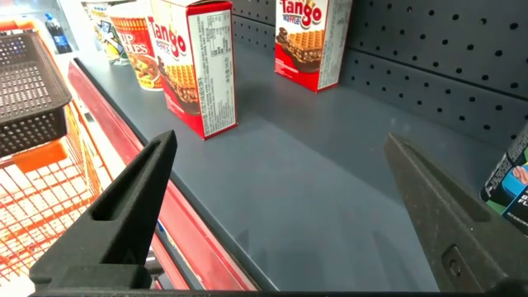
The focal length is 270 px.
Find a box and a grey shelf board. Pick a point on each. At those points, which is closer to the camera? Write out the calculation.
Box: at (312, 20), depth ≈ 32.3 cm
Grey shelf board: at (285, 181), depth ≈ 24.1 cm
Comparison: 24.1 < 32.3
Closer to the camera: grey shelf board
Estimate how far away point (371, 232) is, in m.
0.202
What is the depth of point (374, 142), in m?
0.284
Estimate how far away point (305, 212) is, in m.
0.216
